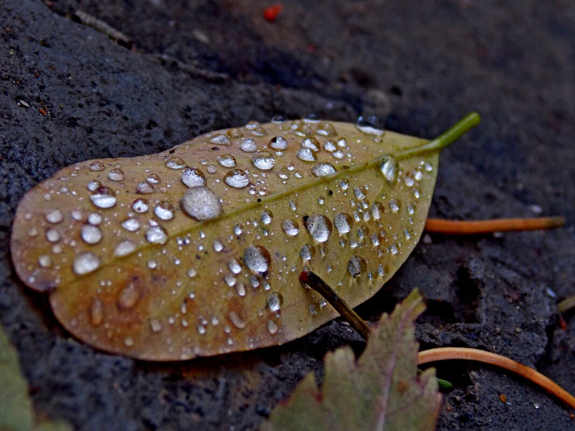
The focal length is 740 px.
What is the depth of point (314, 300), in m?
0.06
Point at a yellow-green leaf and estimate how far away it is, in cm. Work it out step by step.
Location: (225, 235)
Edges: (21, 276), (476, 121)
Span in the image = √((476 - 21)² + (276 - 121)²) = 481 px
Physical span ≈ 3.6 cm
Depth = focal length × physical span / span in the image = 740 × 3.6 / 481 = 5.5 cm
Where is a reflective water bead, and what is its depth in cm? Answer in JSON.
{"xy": [201, 203], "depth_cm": 5.6}
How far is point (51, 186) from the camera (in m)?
0.05
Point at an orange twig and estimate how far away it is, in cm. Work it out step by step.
Location: (491, 225)
Edges: (425, 227), (564, 223)
Span in the image = √((564 - 425)² + (227 - 223)²) = 139 px
Physical span ≈ 1.4 cm
Depth = focal length × physical span / span in the image = 740 × 1.4 / 139 = 7.5 cm
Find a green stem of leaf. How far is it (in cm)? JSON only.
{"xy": [446, 136], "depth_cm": 7.2}
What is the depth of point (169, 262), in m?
0.05
